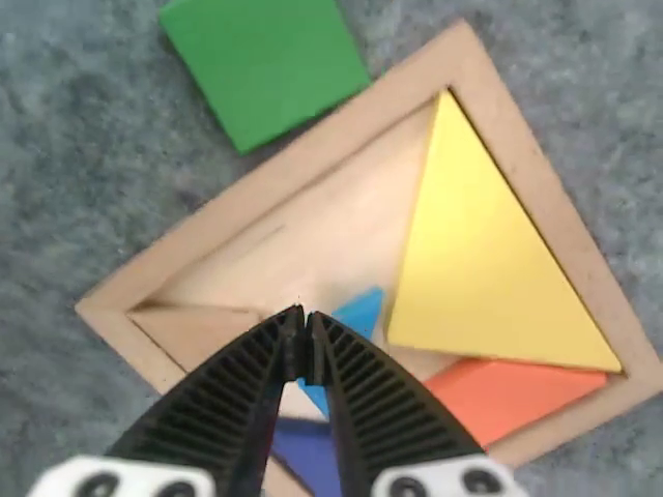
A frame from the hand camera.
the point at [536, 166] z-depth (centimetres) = 11.6
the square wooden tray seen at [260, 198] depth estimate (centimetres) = 12.1
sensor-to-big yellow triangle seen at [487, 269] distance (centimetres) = 12.4
